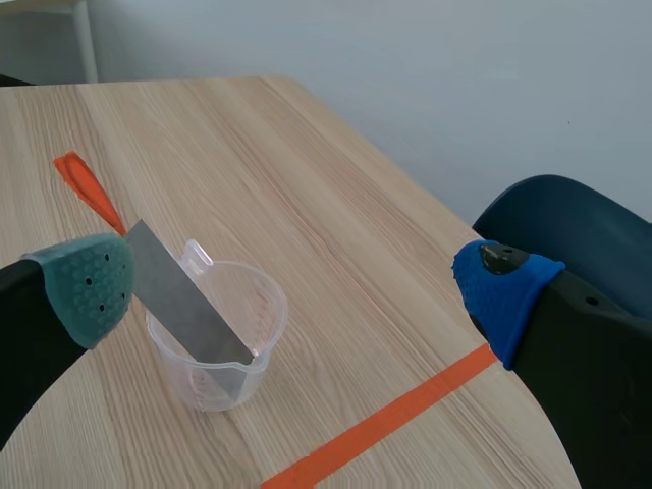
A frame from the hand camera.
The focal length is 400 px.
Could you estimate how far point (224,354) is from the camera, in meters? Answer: Around 0.311 meters.
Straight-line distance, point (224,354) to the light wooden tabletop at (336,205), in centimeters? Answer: I get 27.1 centimeters.
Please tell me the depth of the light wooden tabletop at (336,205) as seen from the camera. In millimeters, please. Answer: The camera is 527 millimeters from the light wooden tabletop at (336,205).
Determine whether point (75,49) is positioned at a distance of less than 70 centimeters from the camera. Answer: no
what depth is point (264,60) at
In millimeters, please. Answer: I'd say 945 millimeters.
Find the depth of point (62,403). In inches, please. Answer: I'd estimate 11.3 inches.
